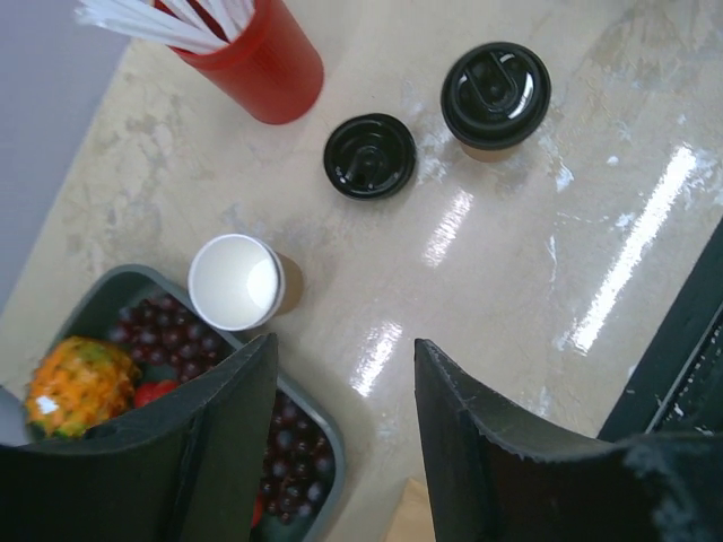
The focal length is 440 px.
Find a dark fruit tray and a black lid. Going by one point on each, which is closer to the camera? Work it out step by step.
Dark fruit tray: at (127, 285), depth: about 50.0 cm
Black lid: at (369, 153), depth: about 45.3 cm
Depths: 45.3 < 50.0
Answer: black lid
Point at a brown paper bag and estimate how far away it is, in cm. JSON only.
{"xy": [412, 516], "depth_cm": 37.6}
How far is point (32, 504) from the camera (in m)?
0.043
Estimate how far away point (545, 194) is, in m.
0.439
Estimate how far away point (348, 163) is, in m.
0.453
